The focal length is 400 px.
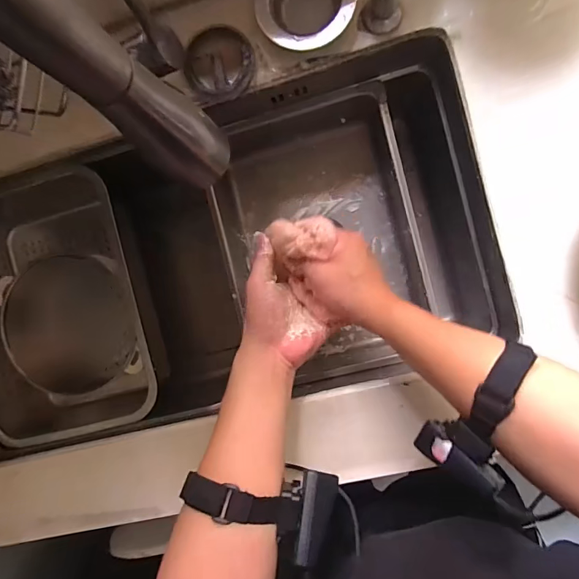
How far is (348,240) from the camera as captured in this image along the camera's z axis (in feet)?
1.357

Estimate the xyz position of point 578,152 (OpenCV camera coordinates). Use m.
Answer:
(0.300, -0.143, 0.405)

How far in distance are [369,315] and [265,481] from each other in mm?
173

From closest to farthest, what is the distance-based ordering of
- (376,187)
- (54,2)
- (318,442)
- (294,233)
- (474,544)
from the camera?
(54,2), (474,544), (294,233), (318,442), (376,187)

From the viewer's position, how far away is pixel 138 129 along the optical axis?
201mm

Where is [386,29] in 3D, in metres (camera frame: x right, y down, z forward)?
(0.107, -0.288, 0.437)

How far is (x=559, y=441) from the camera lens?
0.876 feet

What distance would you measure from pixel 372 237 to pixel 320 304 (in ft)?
0.686

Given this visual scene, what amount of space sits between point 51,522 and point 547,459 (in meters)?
0.579

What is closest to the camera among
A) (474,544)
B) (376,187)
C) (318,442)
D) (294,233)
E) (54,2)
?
(54,2)

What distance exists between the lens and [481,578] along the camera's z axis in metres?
0.292

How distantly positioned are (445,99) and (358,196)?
170 mm

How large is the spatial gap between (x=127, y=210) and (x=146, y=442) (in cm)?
33.9

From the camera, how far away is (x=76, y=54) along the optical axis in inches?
6.14

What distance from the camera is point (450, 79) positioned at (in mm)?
444

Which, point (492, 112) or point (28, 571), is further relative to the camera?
point (28, 571)

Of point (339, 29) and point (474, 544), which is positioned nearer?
point (474, 544)

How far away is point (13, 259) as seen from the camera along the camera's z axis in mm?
657

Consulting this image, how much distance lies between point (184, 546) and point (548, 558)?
26.9 cm

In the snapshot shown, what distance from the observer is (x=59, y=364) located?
626mm

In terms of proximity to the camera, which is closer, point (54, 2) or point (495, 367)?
point (54, 2)

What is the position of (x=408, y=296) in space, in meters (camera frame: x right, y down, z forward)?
(0.176, 0.010, 0.582)

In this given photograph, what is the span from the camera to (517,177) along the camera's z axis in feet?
1.382
